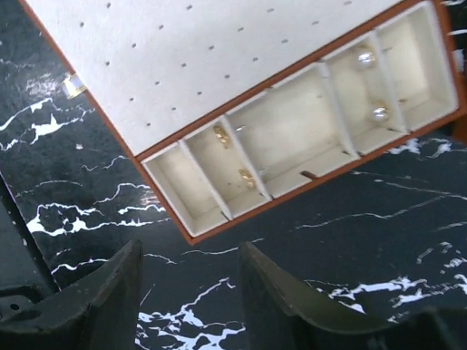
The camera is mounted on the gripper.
The lateral move that lines the hand up with the marble at pixel (384, 238) is 5.0 in to the right.
Ignoring sideways offset, the marble at pixel (384, 238) is ahead of the fingertips along the gripper's pointing direction by 1.9 in.
